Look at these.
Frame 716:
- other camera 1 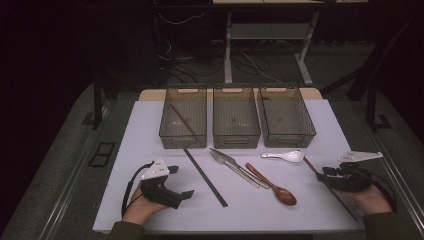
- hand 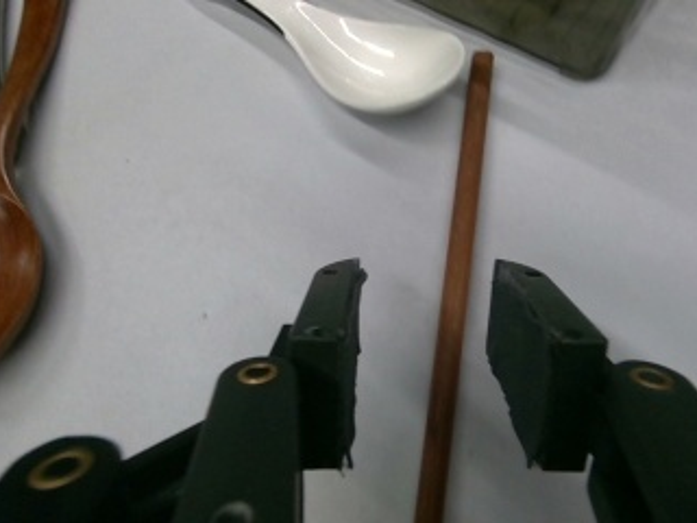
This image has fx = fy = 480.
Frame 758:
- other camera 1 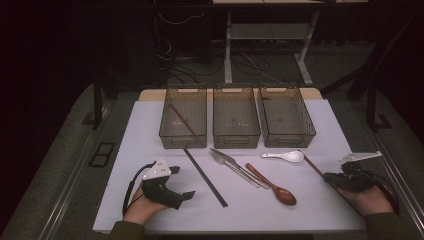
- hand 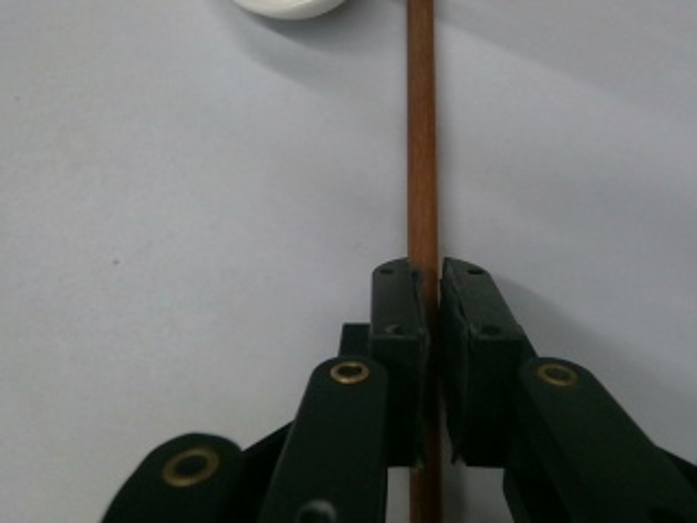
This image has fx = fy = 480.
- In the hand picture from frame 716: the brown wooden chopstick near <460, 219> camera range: 143 mm
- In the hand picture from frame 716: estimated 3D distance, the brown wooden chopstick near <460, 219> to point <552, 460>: 84 mm
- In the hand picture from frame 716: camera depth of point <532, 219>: 144 mm
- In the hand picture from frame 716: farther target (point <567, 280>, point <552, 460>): point <567, 280>
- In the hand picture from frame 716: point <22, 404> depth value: 137 mm
